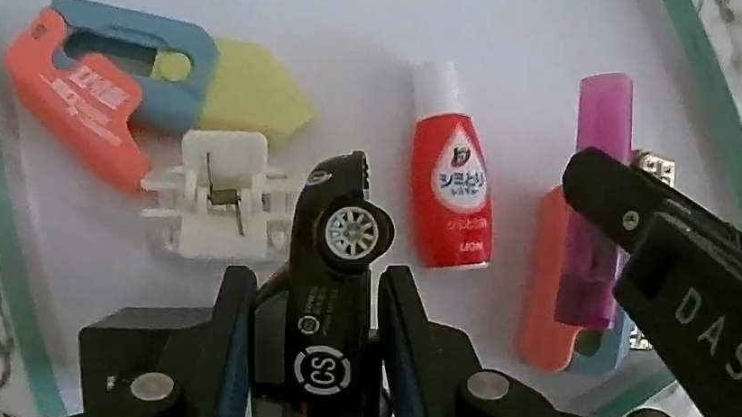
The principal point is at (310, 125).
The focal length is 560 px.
Operator: Find the red bottle in the camera frame (x right, y down, z forward) and report its coordinates in cm.
Robot: (4.6, 2.0, 17.7)
